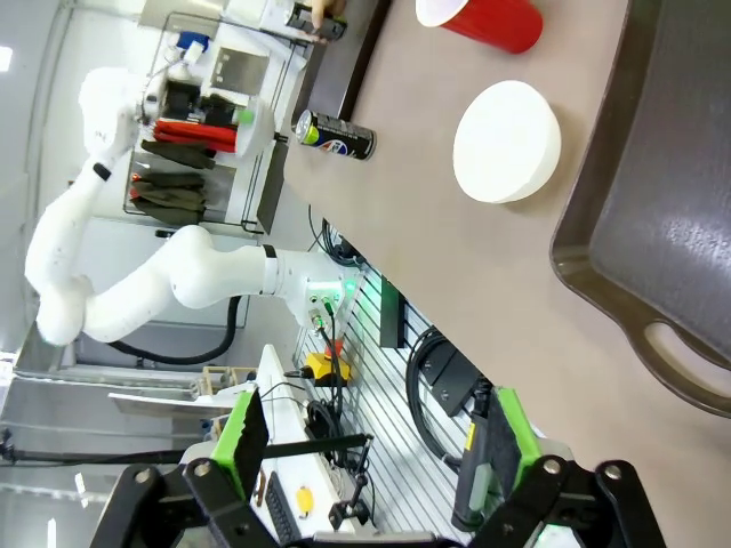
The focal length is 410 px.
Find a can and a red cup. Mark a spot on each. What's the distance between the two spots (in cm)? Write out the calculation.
Can: at (328, 134), depth ≈ 57.6 cm
Red cup: at (508, 25), depth ≈ 32.9 cm
Difference across the image ≈ 19.6 cm
Depth difference = 57.6 - 32.9 = 24.7 cm
Distance = sqrt(difference across the image^2 + depth difference^2) = sqrt(19.6^2 + 24.7^2) = 31.5 cm
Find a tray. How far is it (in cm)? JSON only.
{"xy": [641, 240], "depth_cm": 26.2}
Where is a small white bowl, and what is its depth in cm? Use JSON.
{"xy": [506, 153], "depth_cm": 32.6}
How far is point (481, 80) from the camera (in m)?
0.43
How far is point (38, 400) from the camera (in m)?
3.10
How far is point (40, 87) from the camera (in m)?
2.34
